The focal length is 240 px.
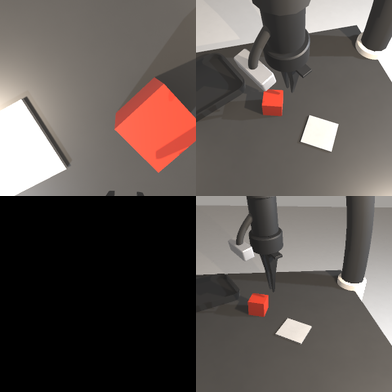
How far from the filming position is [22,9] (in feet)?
0.592

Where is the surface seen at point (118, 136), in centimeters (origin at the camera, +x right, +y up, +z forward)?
(1.7, -3.1, 19.1)

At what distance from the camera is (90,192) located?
20.2 centimetres

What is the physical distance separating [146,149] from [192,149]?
6.2cm

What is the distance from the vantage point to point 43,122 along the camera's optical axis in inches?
7.66

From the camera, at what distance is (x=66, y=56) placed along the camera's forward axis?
0.183m

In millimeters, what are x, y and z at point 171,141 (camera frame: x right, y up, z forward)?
(46, -27, 146)

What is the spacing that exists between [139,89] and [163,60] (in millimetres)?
28

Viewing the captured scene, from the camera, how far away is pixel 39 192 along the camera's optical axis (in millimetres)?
206

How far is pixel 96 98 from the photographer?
187mm

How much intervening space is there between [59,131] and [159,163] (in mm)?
85

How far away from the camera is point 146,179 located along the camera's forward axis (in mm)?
196

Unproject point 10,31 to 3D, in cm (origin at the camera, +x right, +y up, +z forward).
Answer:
(-6.2, 4.8, 18.4)

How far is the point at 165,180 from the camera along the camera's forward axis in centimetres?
19.5

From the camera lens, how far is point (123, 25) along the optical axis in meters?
0.176
